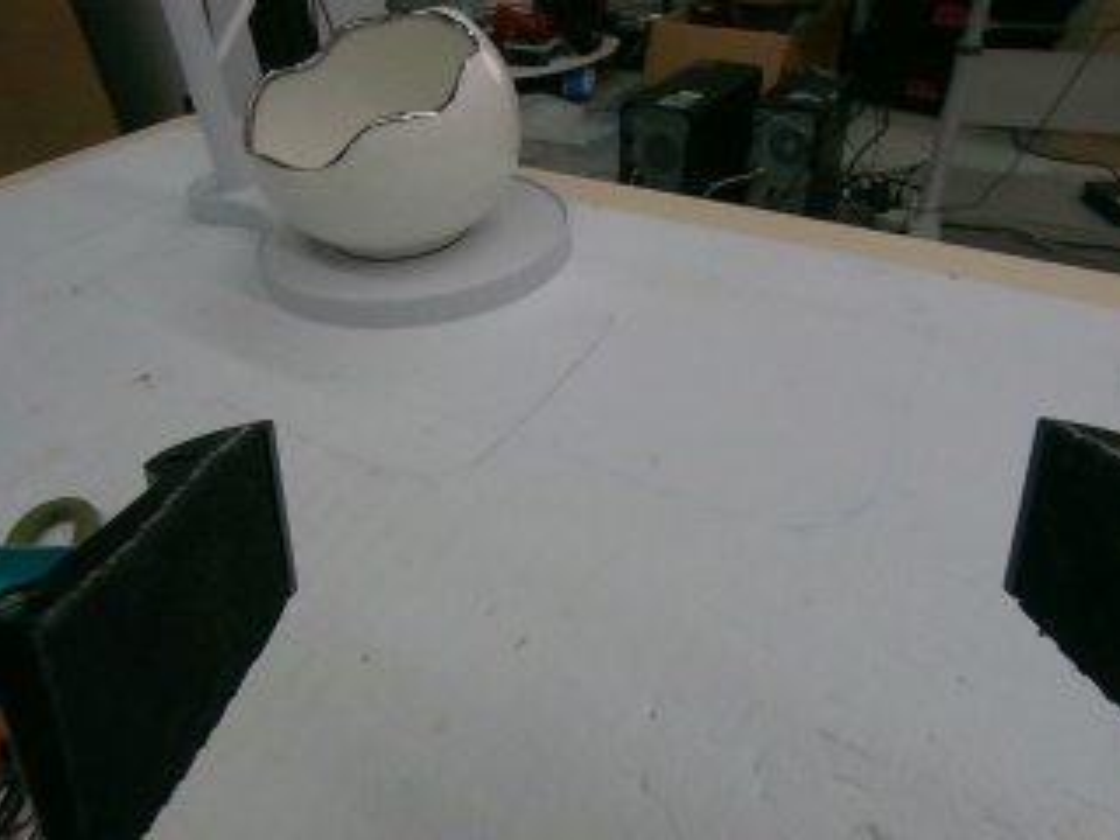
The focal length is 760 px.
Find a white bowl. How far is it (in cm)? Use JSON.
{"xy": [383, 124], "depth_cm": 31.7}
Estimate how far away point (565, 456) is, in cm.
27.9
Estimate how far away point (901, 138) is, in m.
2.118
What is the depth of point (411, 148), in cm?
32.5
